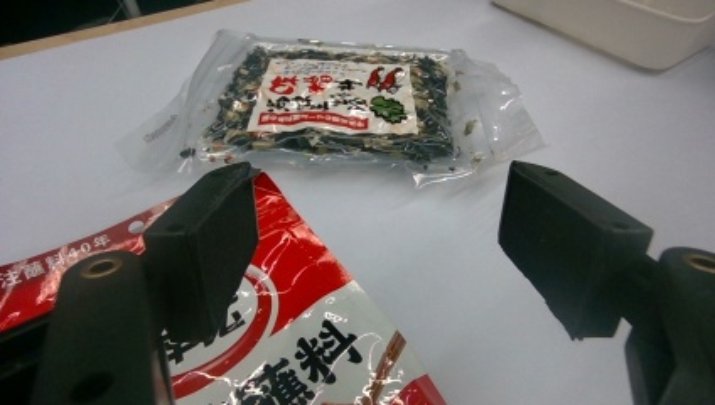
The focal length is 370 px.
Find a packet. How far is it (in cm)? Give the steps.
Location: (301, 102)
Edges: (174, 99), (532, 121)
Size in the image = sqrt((532 - 174)^2 + (121 - 99)^2) = 359 px
Physical size ≈ 27.4 cm
Distance = focal length * physical size / size in the image = 370 * 27.4 / 359 = 28.2 cm
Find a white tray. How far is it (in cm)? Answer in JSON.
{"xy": [651, 31], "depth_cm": 32.7}
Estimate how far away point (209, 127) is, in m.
0.256
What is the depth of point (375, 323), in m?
0.179
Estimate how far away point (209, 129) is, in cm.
25.4
